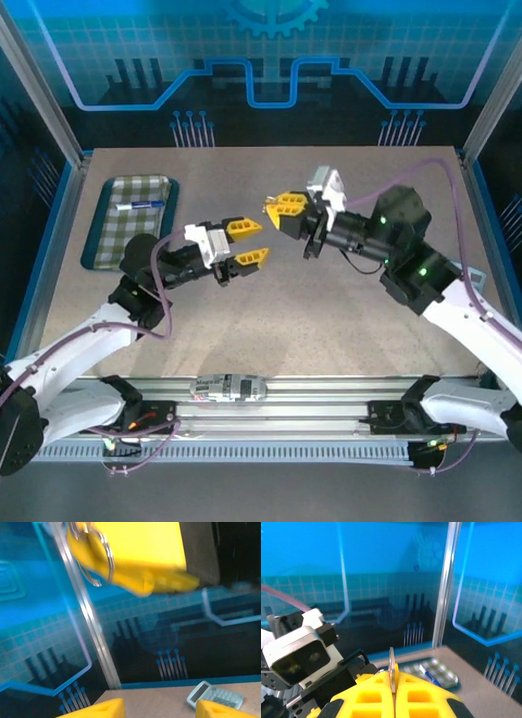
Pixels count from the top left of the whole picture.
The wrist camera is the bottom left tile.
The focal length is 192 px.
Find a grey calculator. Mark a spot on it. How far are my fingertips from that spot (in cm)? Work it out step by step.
Where the fingertips would meet: at (159, 709), depth ~ 9.3 cm
Grey calculator: at (214, 695), depth ~ 60.4 cm
Ahead = object depth - fingertip depth = 60.4 - 9.3 = 51.1 cm
Right of the fingertips ~ 18.2 cm
Down from the fingertips ~ 14.3 cm
Total distance = sqrt(ahead**2 + right**2 + down**2) = sqrt(51.1**2 + 18.2**2 + 14.3**2) = 56.1 cm
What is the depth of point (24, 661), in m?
0.58
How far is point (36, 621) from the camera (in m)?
0.63
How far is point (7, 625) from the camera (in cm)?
55.4
